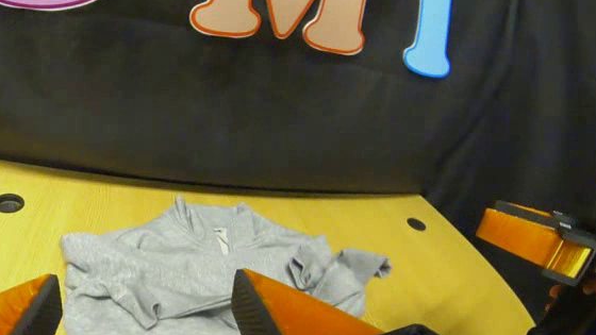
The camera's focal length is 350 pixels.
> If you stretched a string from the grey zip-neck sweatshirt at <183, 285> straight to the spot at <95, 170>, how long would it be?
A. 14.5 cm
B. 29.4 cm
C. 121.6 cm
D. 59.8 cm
B
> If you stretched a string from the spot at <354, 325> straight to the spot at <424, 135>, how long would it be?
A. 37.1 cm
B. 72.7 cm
B
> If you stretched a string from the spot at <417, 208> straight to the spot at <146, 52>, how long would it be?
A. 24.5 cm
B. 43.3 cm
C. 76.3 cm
C
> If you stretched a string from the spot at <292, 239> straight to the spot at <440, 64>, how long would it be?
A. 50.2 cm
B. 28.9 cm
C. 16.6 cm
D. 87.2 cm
A
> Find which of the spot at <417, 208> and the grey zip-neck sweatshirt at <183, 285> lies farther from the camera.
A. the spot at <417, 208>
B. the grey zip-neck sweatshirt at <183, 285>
A
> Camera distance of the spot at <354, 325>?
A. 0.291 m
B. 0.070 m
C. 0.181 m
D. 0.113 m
D
